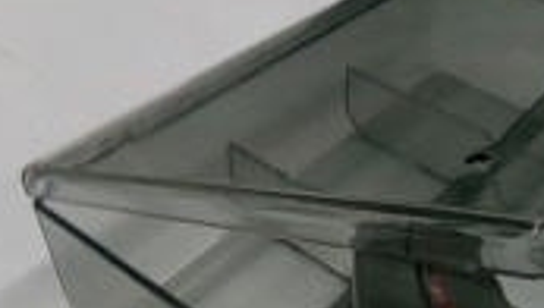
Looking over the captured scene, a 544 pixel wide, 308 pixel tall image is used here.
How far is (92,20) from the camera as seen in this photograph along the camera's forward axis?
1.032 ft

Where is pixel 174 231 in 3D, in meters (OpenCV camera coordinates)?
(-0.029, 0.024, 0.212)

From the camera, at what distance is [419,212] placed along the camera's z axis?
0.094 metres

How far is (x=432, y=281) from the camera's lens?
3.49 inches

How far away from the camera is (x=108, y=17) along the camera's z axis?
1.039ft

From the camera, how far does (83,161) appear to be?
0.547 feet

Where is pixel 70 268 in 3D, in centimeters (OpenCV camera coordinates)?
(-4.6, 2.7, 16.1)

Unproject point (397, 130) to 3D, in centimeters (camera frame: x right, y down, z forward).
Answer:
(4.5, -0.8, 24.1)

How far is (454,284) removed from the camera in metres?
0.087

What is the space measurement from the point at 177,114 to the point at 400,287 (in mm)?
108

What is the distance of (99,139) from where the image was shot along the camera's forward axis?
17.3 centimetres

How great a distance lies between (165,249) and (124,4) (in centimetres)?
15.6

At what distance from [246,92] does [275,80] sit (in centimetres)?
1.3

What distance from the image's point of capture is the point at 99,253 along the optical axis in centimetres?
14.4

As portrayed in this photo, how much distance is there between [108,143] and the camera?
173 millimetres
